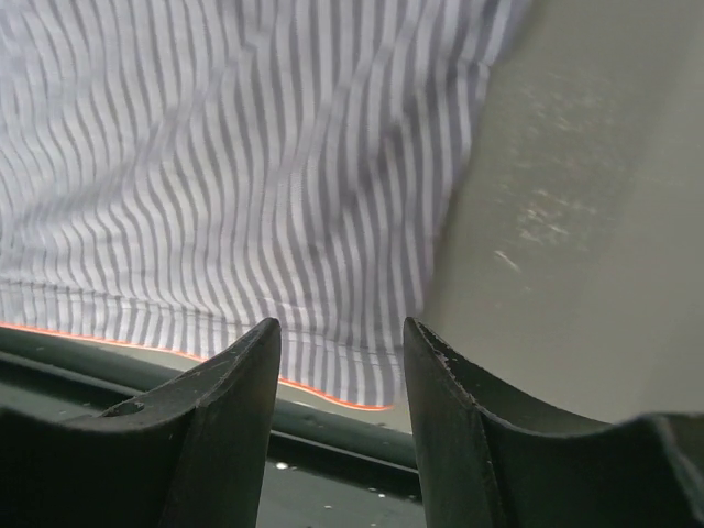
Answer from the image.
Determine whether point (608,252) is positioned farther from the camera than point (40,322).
no
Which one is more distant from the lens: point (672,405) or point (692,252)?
point (672,405)
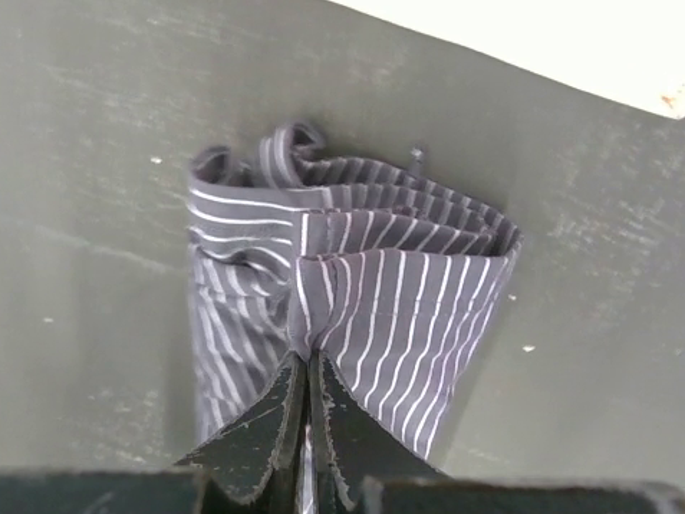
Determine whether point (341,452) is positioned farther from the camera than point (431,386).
no
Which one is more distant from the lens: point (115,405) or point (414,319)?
point (115,405)
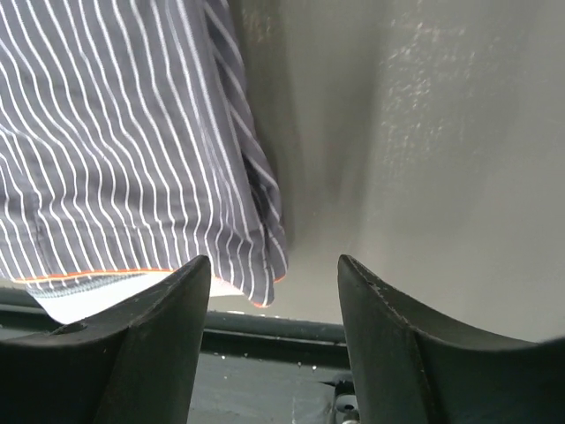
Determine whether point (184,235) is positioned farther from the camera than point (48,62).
yes
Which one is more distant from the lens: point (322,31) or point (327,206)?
point (327,206)
